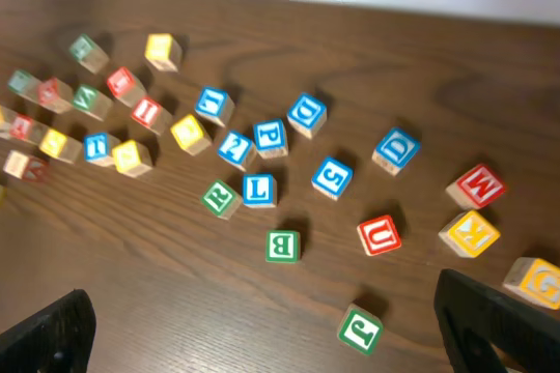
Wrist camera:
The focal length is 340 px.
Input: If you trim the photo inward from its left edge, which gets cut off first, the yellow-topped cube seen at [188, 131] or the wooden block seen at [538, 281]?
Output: the yellow-topped cube
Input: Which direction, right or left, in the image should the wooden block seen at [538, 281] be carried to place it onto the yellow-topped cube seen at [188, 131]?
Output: left
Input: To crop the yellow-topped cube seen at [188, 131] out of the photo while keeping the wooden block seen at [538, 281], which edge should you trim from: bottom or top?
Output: top
